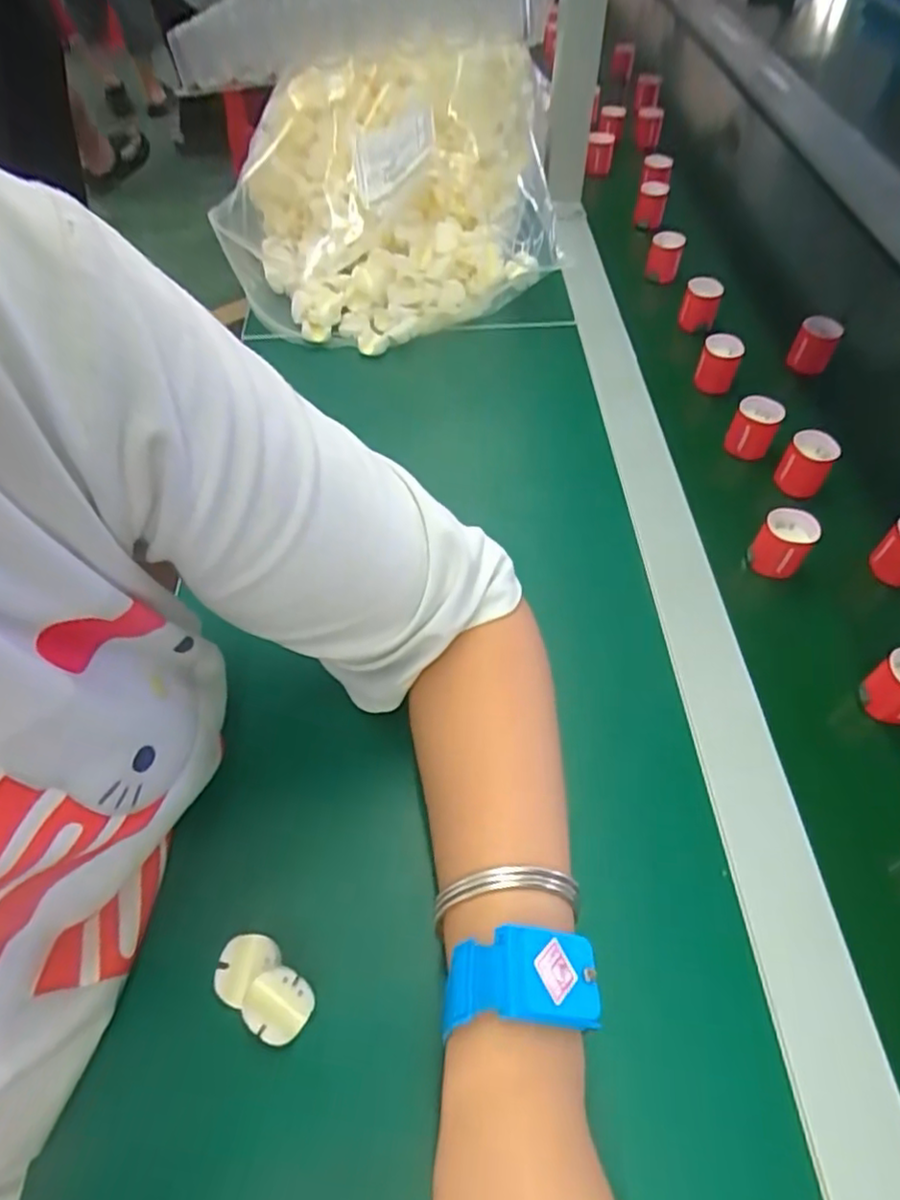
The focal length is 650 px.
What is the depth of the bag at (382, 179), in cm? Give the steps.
Endpoints: (208, 215), (555, 215)
Physical size ~ 30.5 cm
Size in the image = 555 - 208 = 347 px
Distance = focal length * physical size / size in the image = 650 * 30.5 / 347 = 57.1 cm
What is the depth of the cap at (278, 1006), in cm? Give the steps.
Endpoints: (302, 977), (254, 1036)
Physical size ~ 3.1 cm
Size in the image = sqrt((302 - 254)**2 + (1036 - 977)**2) = 76 px
Distance = focal length * physical size / size in the image = 650 * 3.1 / 76 = 26.5 cm
